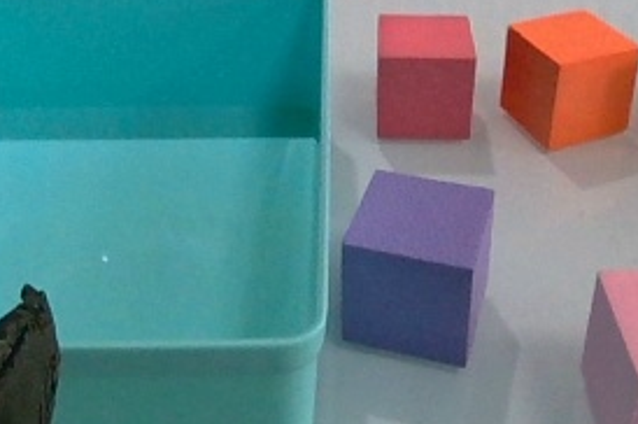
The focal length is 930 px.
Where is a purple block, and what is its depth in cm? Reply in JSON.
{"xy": [415, 248], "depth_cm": 39.9}
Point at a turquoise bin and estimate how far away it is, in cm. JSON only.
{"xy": [96, 136], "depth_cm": 58.6}
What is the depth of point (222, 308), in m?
0.455
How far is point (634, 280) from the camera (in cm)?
37.8
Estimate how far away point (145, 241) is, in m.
0.499
